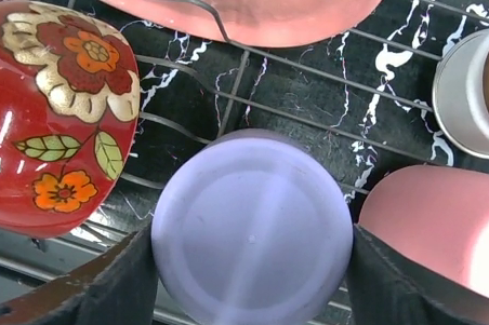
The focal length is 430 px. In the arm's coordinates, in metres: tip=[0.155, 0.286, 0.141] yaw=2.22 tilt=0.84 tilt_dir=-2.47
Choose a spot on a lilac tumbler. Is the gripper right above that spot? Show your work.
Lilac tumbler: at (252, 207)
Where the gripper would land: (253, 234)
Gap right in the picture ≈ 0.001 m
Gap up in the picture ≈ 0.012 m
Picture right, in the arm's axes = (cos(yaw), sin(yaw)) = (cos(2.22), sin(2.22)) = (-0.605, 0.797)
Picture up, in the arm's axes = (-sin(yaw), cos(yaw)) = (-0.797, -0.605)
Move = gap right × picture right + gap up × picture up = 0.001 × (-0.605, 0.797) + 0.012 × (-0.797, -0.605) = (-0.010, -0.006) m
Target = tip + move = (0.155, 0.286) + (-0.010, -0.006) = (0.145, 0.280) m
Length of the move = √((-0.010)² + (-0.006)²) = 0.012 m
Lined up (within 0.02 m)? 0.012 < 0.02, so yes
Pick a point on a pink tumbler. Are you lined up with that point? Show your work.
Pink tumbler: at (471, 251)
Where the gripper would land: (253, 234)
Gap right in the picture ≈ 0.079 m
Gap up in the picture ≈ -0.007 m
Picture right, in the arm's axes = (cos(yaw), sin(yaw)) = (cos(2.22), sin(2.22)) = (-0.605, 0.797)
Picture up, in the arm's axes = (-sin(yaw), cos(yaw)) = (-0.797, -0.605)
Move = gap right × picture right + gap up × picture up = 0.079 × (-0.605, 0.797) + (-0.007) × (-0.797, -0.605) = (-0.042, 0.067) m
Target = tip + move = (0.155, 0.286) + (-0.042, 0.067) = (0.113, 0.353) m
Length of the move = √((-0.042)² + 0.067²) = 0.079 m
Lined up (within 0.02 m)? 0.079 ≥ 0.02, so no
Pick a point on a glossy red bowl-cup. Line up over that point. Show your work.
Glossy red bowl-cup: at (16, 110)
Where the gripper would land: (253, 234)
Gap right in the picture ≈ -0.089 m
Gap up in the picture ≈ 0.046 m
Picture right, in the arm's axes = (cos(yaw), sin(yaw)) = (cos(2.22), sin(2.22)) = (-0.605, 0.797)
Picture up, in the arm's axes = (-sin(yaw), cos(yaw)) = (-0.797, -0.605)
Move = gap right × picture right + gap up × picture up = -0.089 × (-0.605, 0.797) + 0.046 × (-0.797, -0.605) = (0.017, -0.099) m
Target = tip + move = (0.155, 0.286) + (0.017, -0.099) = (0.172, 0.187) m
Length of the move = √(0.017² + (-0.099)²) = 0.100 m
Lined up before the move (within 0.02 m)? 0.100 ≥ 0.02, so no
